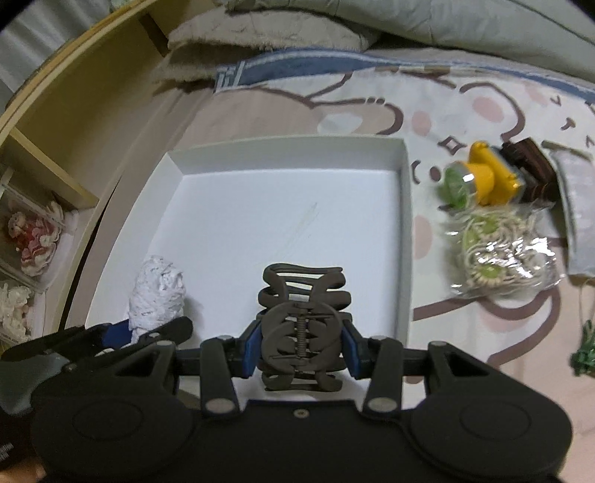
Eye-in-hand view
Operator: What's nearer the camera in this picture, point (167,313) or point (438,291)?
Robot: point (167,313)
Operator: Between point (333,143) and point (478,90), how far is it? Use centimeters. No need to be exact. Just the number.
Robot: 24
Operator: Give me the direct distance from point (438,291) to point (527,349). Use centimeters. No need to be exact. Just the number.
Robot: 10
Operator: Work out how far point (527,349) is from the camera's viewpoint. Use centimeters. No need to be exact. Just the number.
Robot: 17
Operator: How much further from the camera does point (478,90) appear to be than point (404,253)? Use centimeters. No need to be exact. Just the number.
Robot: 5
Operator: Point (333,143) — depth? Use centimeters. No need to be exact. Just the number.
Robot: 28
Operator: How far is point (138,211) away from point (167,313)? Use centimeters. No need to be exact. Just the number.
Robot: 19
